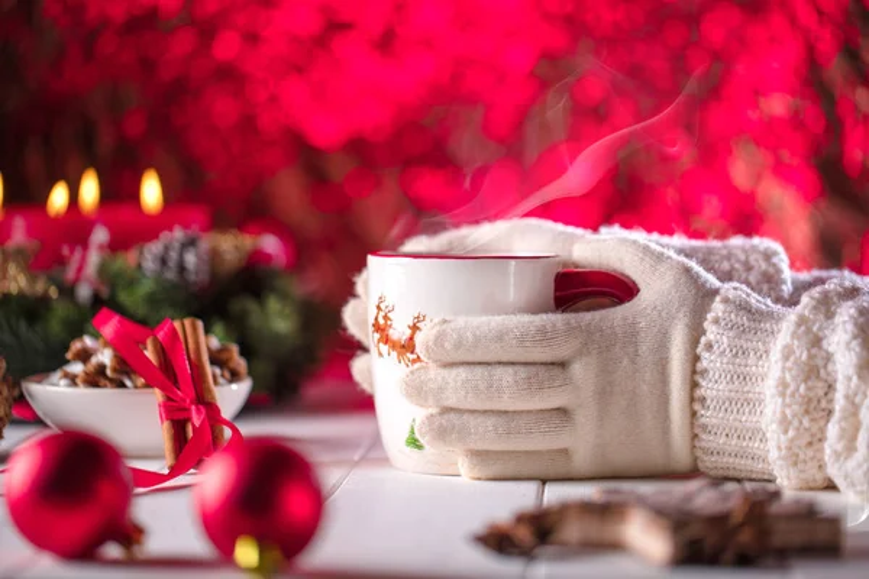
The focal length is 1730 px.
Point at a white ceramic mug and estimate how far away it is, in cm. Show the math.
Pixel: (458, 297)
Edge pixels: (374, 378), (556, 256)
Size in pixels = sqrt((556 - 374)**2 + (378 - 256)**2) = 219 px
True size ~ 10.7 cm
Depth = focal length * true size / size in pixels = 1730 * 10.7 / 219 = 84.5 cm
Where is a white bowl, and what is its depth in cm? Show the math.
Pixel: (118, 411)
Edge pixels: (34, 408), (236, 414)
Size in pixels = sqrt((236 - 34)**2 + (414 - 408)**2) = 202 px
True size ~ 10.6 cm
Depth = focal length * true size / size in pixels = 1730 * 10.6 / 202 = 90.8 cm
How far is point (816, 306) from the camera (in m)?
0.805
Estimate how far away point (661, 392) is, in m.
0.839
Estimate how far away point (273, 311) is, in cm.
109.8
